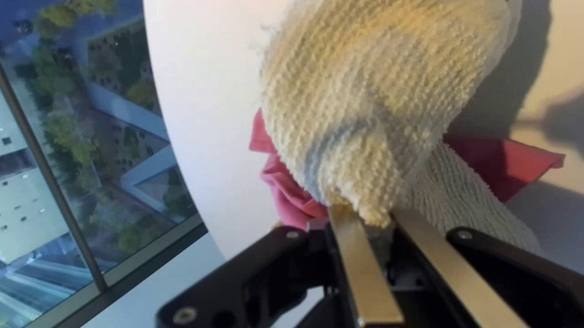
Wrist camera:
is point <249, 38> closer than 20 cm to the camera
No.

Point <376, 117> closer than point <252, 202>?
Yes.

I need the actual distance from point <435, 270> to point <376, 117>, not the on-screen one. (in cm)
5.6 cm.

